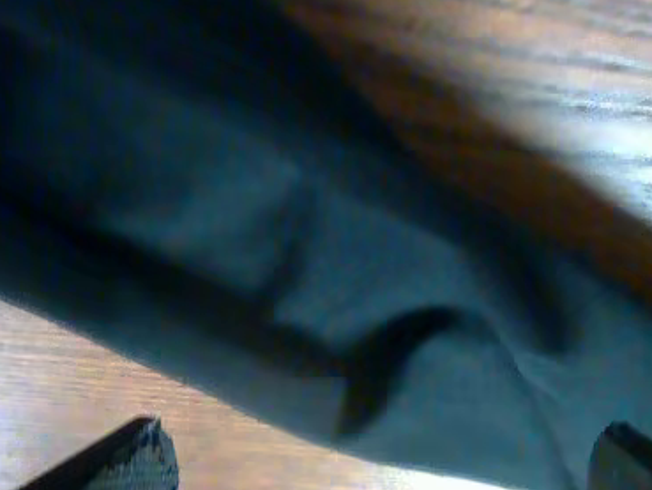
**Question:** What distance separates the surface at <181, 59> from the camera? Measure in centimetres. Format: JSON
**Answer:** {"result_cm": 11.5}

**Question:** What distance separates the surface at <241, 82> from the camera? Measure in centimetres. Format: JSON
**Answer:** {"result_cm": 11.6}

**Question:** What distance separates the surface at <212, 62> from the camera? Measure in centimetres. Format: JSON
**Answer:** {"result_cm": 11.5}

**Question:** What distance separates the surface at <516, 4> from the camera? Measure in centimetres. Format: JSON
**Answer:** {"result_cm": 10.9}

